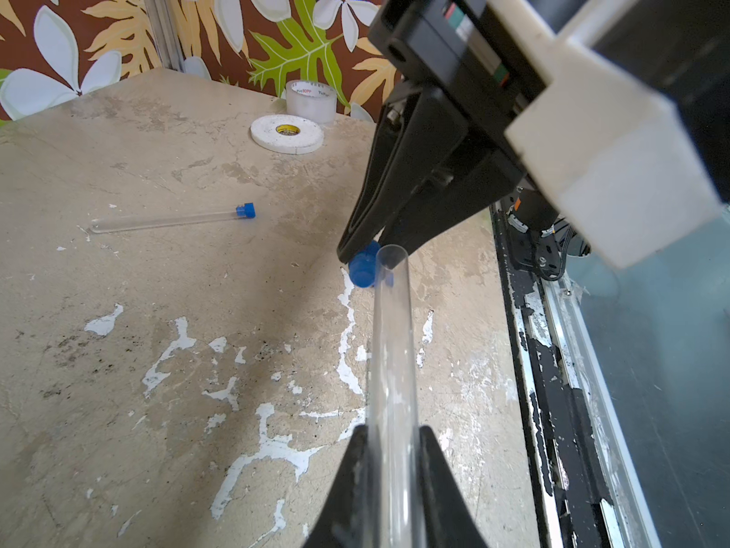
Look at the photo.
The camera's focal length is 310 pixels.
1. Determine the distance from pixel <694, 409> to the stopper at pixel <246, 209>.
Just about 53.7 cm.
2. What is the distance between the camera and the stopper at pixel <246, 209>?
Roughly 39.3 cm from the viewpoint.
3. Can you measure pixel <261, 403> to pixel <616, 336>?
39.4 cm
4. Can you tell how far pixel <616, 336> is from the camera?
Around 34.2 cm.
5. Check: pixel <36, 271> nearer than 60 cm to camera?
Yep.
